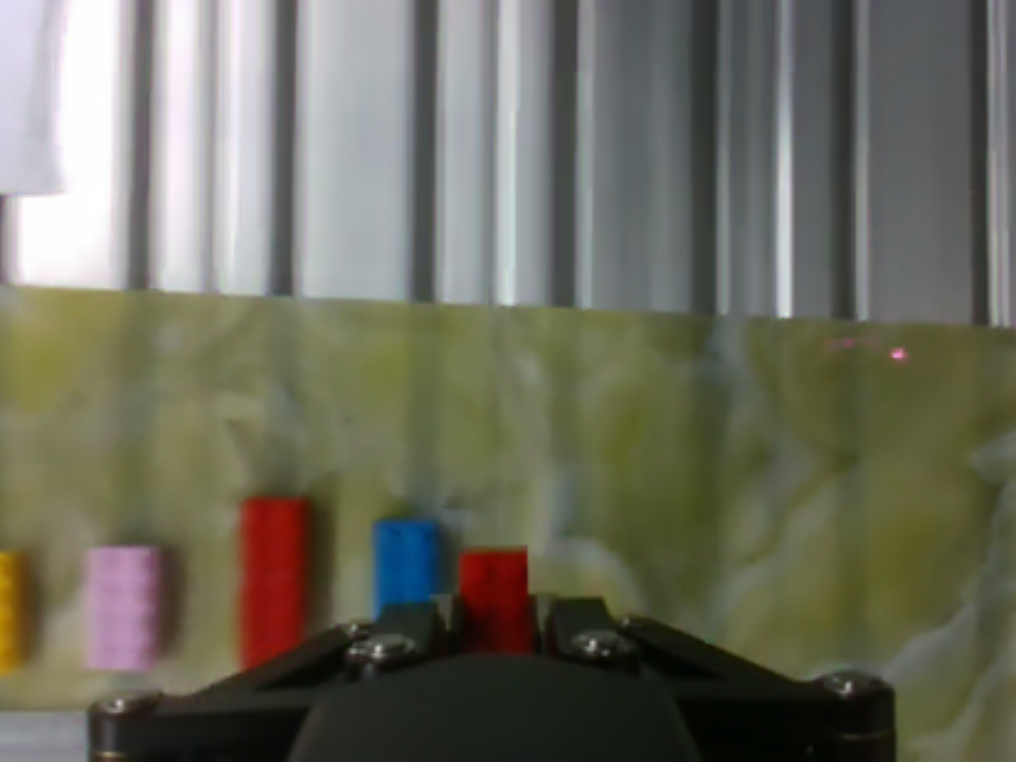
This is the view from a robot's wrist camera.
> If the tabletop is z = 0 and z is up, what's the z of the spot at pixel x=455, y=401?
0.0 centimetres
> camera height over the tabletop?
30.7 centimetres
